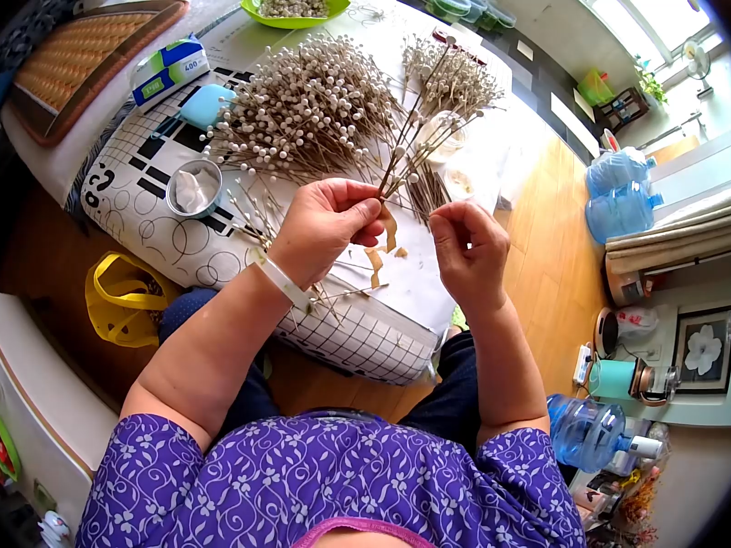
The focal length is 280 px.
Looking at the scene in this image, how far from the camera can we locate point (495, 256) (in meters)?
0.228

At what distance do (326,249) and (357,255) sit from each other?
0.160m

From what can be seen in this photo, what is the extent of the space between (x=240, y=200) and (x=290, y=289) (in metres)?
0.203

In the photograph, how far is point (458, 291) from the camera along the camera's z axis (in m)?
0.252

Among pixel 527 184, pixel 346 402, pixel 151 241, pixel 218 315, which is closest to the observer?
pixel 218 315

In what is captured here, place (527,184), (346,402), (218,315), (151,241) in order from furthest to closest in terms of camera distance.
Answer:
(527,184), (346,402), (151,241), (218,315)

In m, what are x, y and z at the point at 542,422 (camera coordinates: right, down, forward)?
(0.232, 0.194, 0.273)

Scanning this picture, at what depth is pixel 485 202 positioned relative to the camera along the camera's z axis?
1.500 ft

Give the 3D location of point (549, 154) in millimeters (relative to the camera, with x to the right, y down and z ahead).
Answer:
(935, -596, 1101)

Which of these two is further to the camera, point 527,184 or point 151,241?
point 527,184

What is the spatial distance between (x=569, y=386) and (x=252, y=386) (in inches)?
49.64

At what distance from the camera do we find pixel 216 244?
0.331 metres

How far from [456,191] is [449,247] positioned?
23.7 centimetres

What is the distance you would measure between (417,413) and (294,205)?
0.379 meters

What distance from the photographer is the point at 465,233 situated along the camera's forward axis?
251mm

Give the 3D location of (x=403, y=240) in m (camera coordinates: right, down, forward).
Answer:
(0.055, -0.048, 0.401)

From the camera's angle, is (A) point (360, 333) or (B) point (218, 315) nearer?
(B) point (218, 315)

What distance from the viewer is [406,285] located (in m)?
0.395

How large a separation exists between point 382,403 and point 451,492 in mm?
637

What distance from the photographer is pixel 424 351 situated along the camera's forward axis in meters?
0.396

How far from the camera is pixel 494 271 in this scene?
23.4 centimetres

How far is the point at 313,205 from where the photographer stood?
231mm
